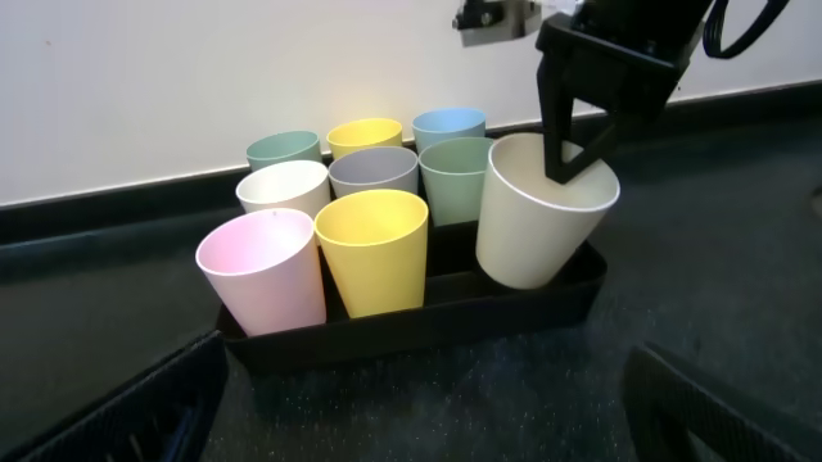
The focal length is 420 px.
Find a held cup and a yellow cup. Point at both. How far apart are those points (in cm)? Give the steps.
Held cup: pixel (537, 220), depth ~ 23.5 cm
Yellow cup: pixel (374, 250), depth ~ 25.1 cm
Offset across the image ~ 9.5 cm
Depth offset = 25.1 - 23.5 = 1.6 cm
Distance = sqrt(offset across the image**2 + depth offset**2) = sqrt(9.5**2 + 1.6**2) = 9.6 cm
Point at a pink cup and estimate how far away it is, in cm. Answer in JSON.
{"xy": [263, 277], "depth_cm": 24.7}
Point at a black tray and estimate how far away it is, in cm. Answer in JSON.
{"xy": [424, 320], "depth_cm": 27.5}
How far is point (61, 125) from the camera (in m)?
0.492
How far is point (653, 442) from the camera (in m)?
0.085
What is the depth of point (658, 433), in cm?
8.4
